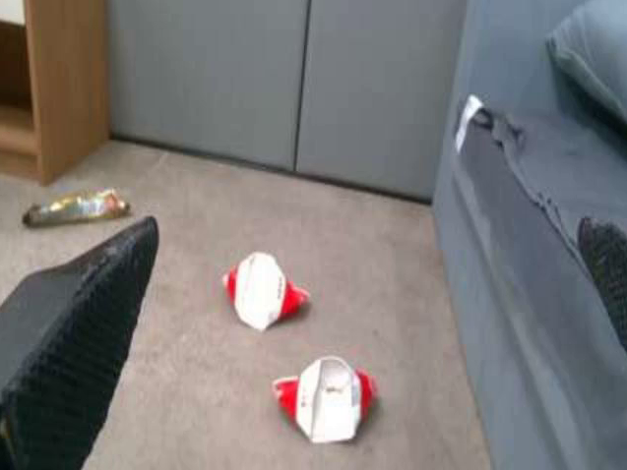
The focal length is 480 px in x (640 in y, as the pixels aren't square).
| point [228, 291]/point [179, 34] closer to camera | point [228, 291] |
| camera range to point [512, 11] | 965 millimeters |
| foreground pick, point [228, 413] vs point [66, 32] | point [228, 413] |
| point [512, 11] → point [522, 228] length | 570 millimeters |
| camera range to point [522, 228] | 539 millimeters |
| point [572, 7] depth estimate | 949 millimeters |
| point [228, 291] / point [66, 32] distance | 689 millimeters |
